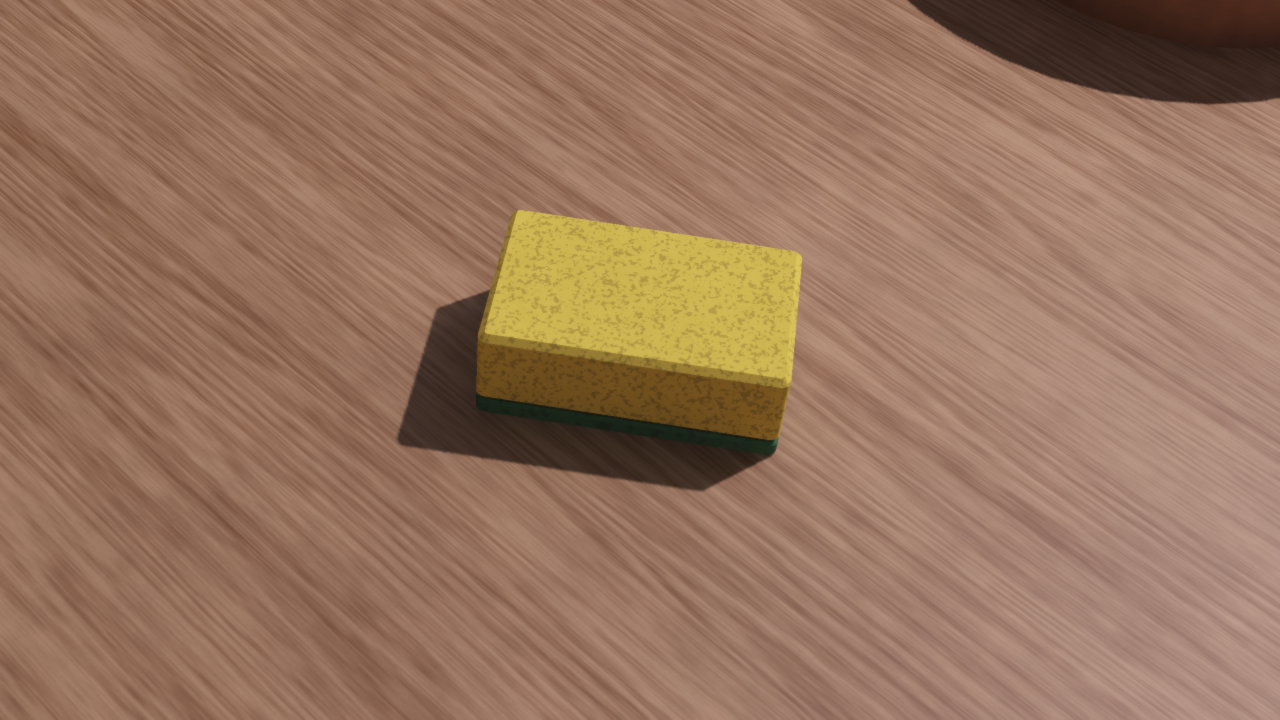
### Find the depth of the sponge at (640, 332). A rough figure will do.
Somewhere near 526 mm.

### Give me the range from the camera to the spot at (554, 344). A rough figure will do.
The spot at (554, 344) sits about 519 mm away.

### What is the depth value of the spot at (1119, 267)? A rough figure will do.
618 mm or so.

### From where the camera is, is the spot at (753, 259) the more distant one compared to the spot at (8, 713)? Write 1 for yes and 0 for no.
1

### Determine whether the spot at (1063, 212) is positioned farther from the camera than the spot at (143, 401). Write 1 for yes and 0 for no.
1

### Tell me the distance from the viewpoint to the spot at (797, 422). A rough figure will do.
I'd estimate 551 mm.

### How far would I have to move to get from the spot at (1119, 267) to the sponge at (640, 332) in a straight line? A rough figure will do.
About 197 mm.

